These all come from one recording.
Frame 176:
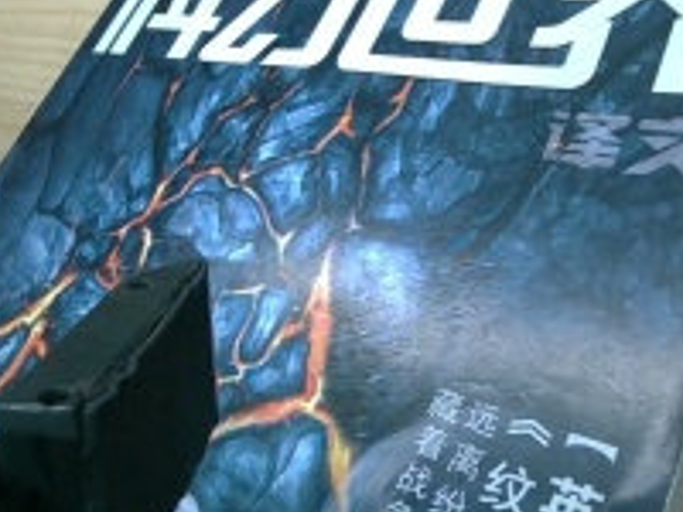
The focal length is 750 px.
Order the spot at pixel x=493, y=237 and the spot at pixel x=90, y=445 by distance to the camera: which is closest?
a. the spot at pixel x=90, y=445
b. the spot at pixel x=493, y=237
a. the spot at pixel x=90, y=445
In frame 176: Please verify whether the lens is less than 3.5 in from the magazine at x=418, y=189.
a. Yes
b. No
b. No
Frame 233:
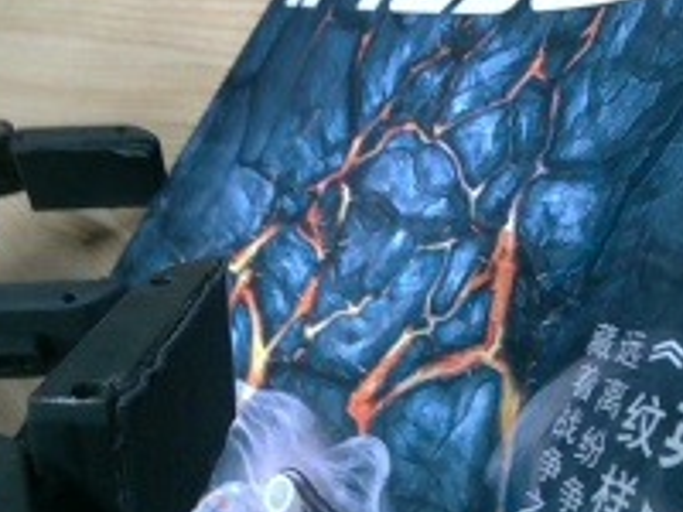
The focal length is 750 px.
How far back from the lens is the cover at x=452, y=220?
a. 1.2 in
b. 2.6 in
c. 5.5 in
c. 5.5 in
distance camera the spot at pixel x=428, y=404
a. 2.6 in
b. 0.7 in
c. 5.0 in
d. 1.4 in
c. 5.0 in
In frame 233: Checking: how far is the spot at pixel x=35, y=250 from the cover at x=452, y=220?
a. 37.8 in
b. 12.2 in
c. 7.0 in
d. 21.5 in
c. 7.0 in
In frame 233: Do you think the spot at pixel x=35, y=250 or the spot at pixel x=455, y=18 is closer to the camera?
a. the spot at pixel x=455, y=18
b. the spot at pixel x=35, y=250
a. the spot at pixel x=455, y=18
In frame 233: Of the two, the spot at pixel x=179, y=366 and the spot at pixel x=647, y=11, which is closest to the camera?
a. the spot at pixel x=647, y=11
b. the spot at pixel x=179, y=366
b. the spot at pixel x=179, y=366
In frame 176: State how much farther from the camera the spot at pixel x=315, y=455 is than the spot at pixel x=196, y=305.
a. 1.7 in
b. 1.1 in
b. 1.1 in
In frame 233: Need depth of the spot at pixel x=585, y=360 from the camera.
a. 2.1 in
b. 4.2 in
b. 4.2 in
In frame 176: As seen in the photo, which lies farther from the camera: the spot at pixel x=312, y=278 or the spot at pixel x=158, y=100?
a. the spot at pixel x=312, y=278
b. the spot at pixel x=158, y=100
b. the spot at pixel x=158, y=100
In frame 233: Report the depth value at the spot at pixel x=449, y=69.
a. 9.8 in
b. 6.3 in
b. 6.3 in
